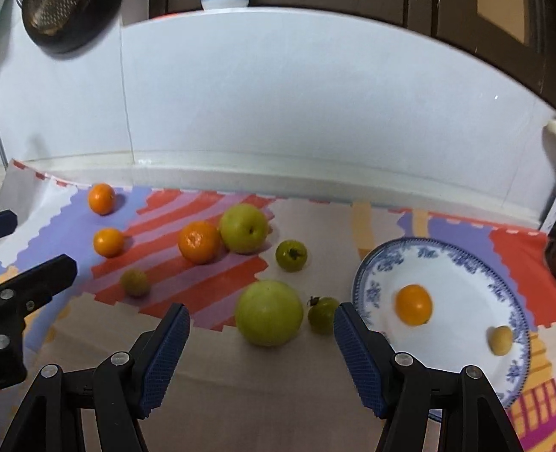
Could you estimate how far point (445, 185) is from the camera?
12.54 inches

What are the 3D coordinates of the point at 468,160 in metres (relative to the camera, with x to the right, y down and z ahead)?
(0.267, -0.093, 0.290)

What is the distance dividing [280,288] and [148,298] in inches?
4.76

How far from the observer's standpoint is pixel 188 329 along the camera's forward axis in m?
0.11

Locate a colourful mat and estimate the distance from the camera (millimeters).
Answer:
(300, 389), 156 millimeters

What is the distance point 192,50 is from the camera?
0.25m

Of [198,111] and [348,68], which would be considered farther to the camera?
[198,111]

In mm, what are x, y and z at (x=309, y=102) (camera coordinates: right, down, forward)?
(37, -142, 279)

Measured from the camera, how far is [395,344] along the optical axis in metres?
0.18

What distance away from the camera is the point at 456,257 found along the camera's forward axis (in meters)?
0.26

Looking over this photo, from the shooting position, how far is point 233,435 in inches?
4.92

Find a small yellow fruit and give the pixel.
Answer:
(500, 339)

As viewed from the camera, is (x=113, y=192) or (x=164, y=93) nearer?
(x=164, y=93)

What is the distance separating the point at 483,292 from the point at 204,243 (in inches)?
12.08

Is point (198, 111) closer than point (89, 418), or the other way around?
point (89, 418)

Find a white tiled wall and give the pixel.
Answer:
[300, 103]

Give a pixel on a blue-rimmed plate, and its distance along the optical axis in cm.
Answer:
(471, 270), 24.9 cm

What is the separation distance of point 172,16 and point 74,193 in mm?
310

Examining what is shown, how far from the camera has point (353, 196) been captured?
32.6 centimetres

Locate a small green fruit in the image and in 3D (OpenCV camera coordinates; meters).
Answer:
[322,315], at (0.034, 0.066, 0.187)

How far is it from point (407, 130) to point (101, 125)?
41.9 centimetres

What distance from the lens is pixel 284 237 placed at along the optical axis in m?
0.29

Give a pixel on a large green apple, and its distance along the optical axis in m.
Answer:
[268, 312], 0.166 m
